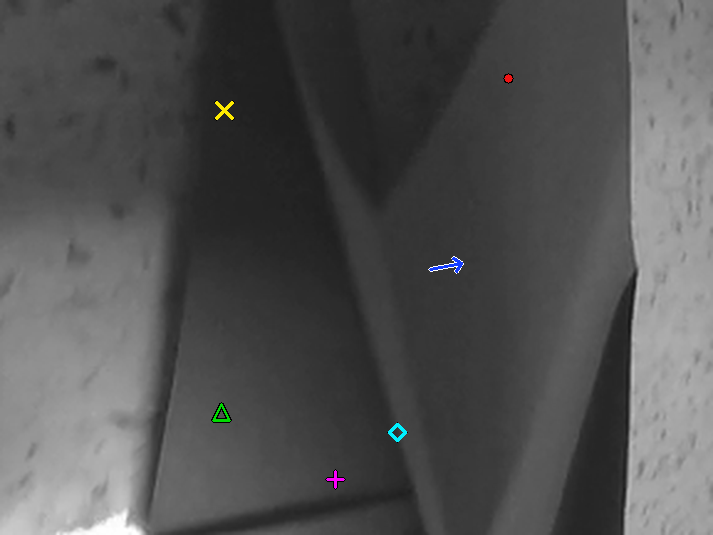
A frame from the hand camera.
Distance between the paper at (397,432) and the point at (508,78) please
0.055m.
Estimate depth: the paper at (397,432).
0.147m.
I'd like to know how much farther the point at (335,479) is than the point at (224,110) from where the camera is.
0.021m.
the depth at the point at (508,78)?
0.139m.
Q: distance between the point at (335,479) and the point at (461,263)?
0.037m.
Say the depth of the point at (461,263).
0.144m.
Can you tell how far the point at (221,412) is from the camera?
0.127m.
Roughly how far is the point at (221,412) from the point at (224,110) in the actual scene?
0.039m.
